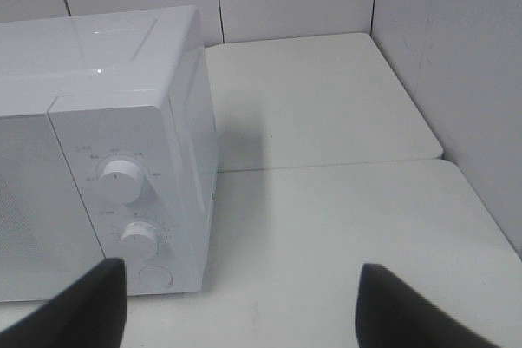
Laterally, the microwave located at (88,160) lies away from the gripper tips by 13.0cm to the left.
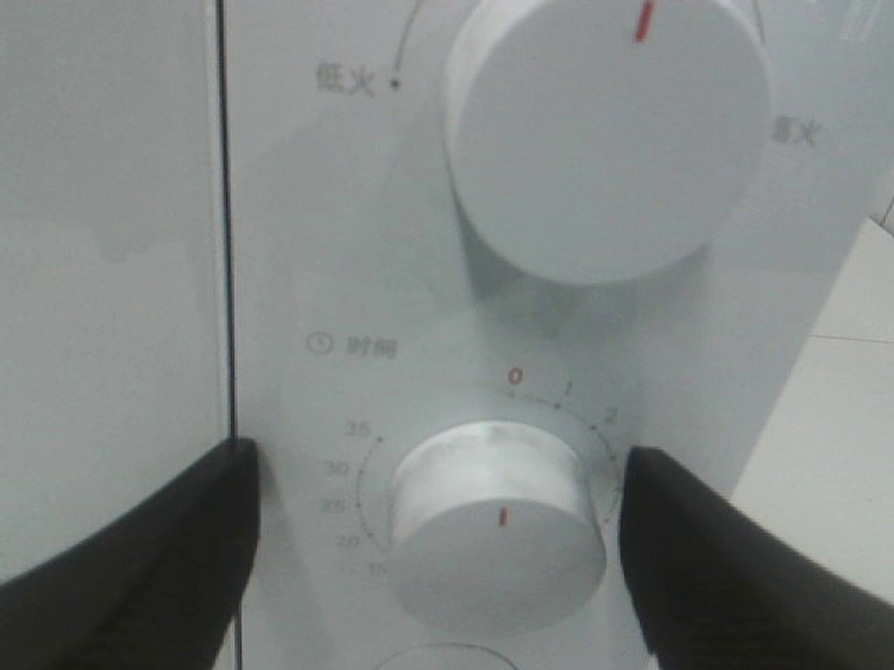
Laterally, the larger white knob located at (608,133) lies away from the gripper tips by 1.7cm to the right.
